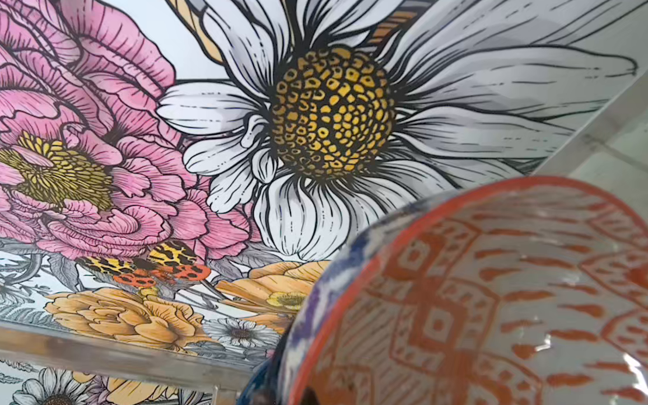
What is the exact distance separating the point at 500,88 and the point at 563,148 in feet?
0.195

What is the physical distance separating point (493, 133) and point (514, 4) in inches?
3.15

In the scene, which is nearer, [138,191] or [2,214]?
[138,191]

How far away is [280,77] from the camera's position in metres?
0.214

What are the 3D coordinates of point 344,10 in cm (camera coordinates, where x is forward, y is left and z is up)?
(18.4, -0.9, 8.5)

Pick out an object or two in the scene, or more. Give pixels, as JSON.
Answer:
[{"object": "orange-white bowl", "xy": [493, 348]}]

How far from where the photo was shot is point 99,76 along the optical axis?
0.215 meters

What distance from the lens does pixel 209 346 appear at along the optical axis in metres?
0.668

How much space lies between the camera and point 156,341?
0.659 meters

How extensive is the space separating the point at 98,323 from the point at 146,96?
511 mm

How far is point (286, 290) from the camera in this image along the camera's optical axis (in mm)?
458

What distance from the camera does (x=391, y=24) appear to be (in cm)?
19.0

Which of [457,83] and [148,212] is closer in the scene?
[457,83]

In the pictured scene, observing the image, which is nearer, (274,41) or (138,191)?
(274,41)

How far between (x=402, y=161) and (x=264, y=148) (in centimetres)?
9.3

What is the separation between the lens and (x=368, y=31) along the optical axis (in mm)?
193

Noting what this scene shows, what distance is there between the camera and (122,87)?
222mm

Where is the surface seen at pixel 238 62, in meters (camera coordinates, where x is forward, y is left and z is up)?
(0.206, 0.047, 0.071)
